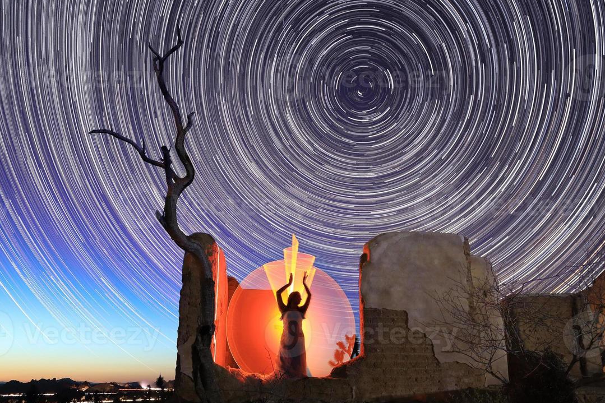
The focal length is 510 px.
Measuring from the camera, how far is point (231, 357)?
51.3ft

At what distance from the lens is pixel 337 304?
17.8 metres

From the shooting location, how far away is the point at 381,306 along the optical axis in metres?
11.7

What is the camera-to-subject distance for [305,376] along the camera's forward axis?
468 inches

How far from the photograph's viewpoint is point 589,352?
14.7 meters

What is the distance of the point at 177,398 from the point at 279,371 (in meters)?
2.83

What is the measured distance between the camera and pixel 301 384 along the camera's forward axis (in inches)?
452

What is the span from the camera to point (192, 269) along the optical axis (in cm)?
1286

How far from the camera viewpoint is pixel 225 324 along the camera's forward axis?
1492 cm

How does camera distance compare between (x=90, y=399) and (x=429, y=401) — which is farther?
(x=90, y=399)

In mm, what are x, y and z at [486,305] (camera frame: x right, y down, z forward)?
(3760, 2136, 10199)

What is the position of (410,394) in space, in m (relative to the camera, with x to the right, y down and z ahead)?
(2.37, 4.26, 10.99)

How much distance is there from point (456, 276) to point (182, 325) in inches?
261

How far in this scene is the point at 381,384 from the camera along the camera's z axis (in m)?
11.1

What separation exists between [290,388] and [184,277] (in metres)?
3.81

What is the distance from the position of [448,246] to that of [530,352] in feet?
17.0

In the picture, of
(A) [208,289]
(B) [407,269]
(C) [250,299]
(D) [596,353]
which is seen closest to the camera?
(A) [208,289]

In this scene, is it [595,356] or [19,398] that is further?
[19,398]

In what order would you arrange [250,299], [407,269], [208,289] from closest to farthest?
[208,289] < [407,269] < [250,299]

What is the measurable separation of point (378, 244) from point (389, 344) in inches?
95.1

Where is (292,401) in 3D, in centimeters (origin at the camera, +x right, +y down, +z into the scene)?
(-19, 381, 963)

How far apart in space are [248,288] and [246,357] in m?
2.34

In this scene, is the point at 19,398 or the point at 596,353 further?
the point at 19,398
